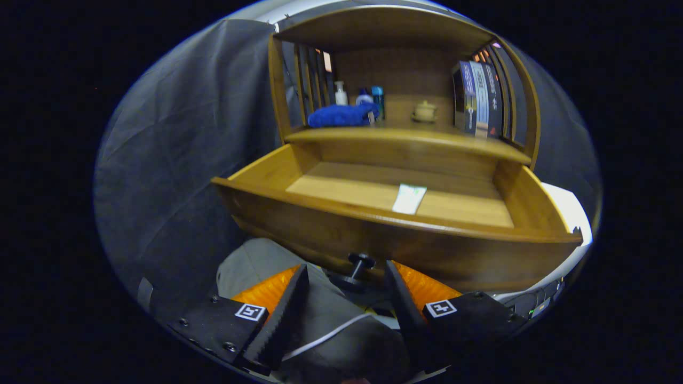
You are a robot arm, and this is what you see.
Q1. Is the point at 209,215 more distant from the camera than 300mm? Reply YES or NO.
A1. YES.

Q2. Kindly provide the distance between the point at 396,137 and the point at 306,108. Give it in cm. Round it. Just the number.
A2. 31

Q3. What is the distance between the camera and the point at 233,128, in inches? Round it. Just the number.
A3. 27

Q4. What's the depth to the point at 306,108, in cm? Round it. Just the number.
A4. 43

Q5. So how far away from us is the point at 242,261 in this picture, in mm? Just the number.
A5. 171

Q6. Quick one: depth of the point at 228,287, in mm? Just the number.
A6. 141

